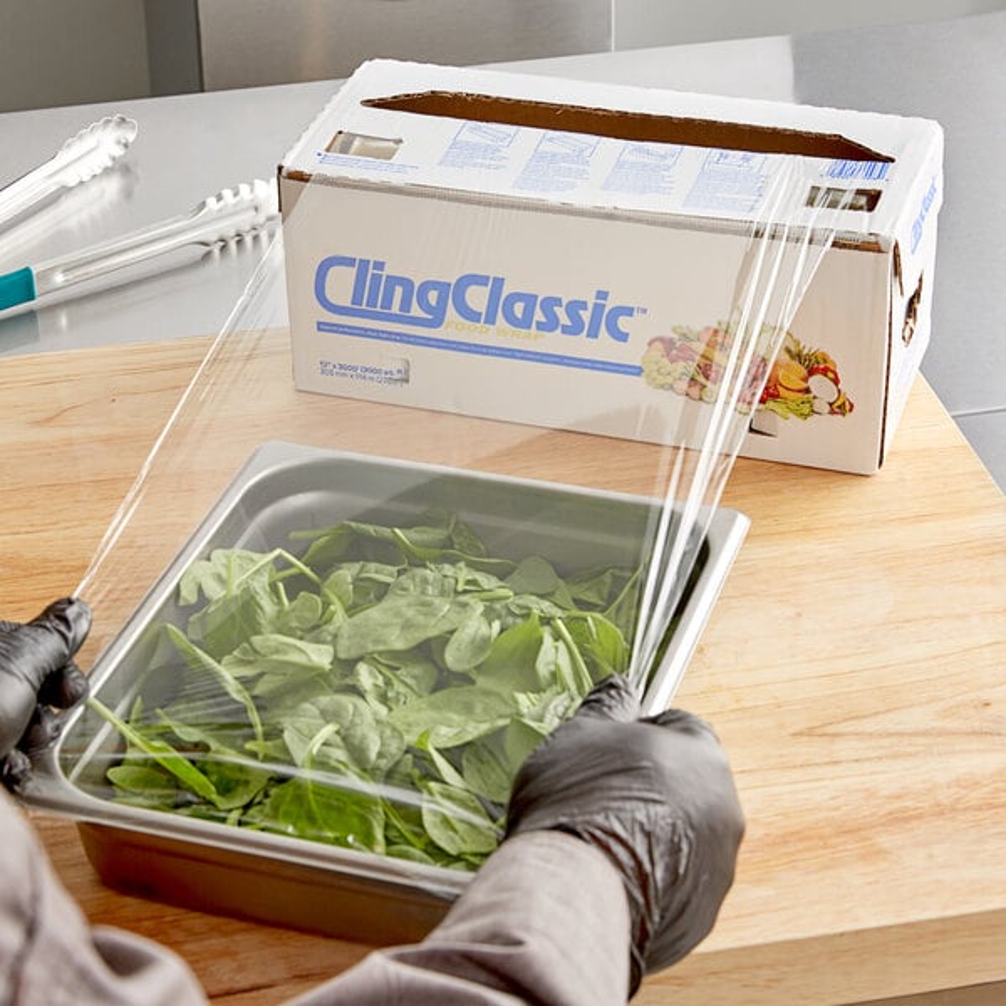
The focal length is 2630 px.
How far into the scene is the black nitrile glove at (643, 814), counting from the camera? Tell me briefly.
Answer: Estimated at 111 cm.
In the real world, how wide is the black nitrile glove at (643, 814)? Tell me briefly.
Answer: 10 cm or so.
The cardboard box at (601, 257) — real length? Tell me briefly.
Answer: That's around 35 cm.
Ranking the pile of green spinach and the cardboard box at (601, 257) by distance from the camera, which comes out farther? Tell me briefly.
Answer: The cardboard box, by depth.
